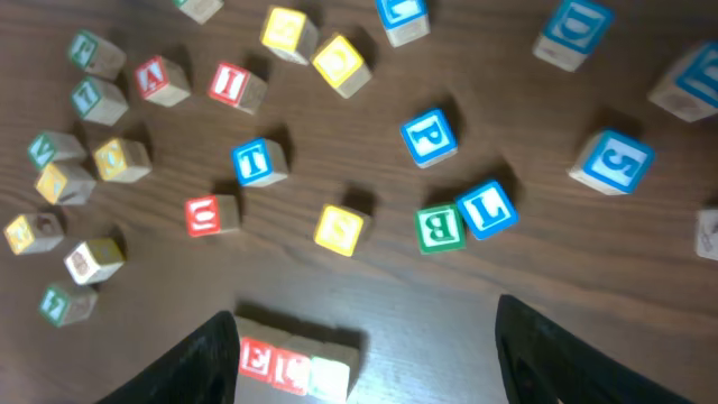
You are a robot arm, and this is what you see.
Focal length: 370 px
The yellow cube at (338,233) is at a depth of 0.267 m.
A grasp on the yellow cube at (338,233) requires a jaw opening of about 0.031 m.
